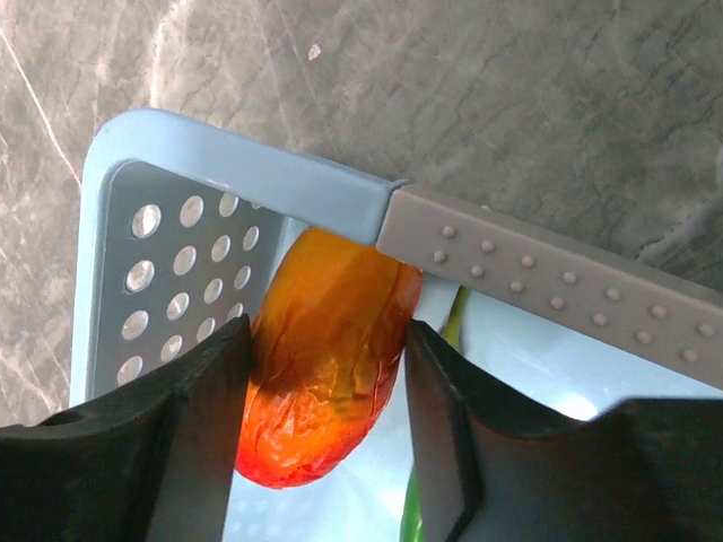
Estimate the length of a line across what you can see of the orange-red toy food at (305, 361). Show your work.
Actual size: about 3.9 cm
Edge pixels: (254, 347), (392, 386)
Size in the image = sqrt((392 - 254)^2 + (386 - 347)^2) = 143 px
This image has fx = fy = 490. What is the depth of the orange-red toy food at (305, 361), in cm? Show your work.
Depth = focal length * actual size / size in the image = 490 * 3.9 / 143 = 13.4 cm
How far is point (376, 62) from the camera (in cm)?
15.6
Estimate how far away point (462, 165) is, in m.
0.155
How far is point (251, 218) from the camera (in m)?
0.156
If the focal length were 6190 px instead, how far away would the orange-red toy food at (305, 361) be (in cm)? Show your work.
Depth = focal length * actual size / size in the image = 6190 * 3.9 / 143 = 168.8 cm
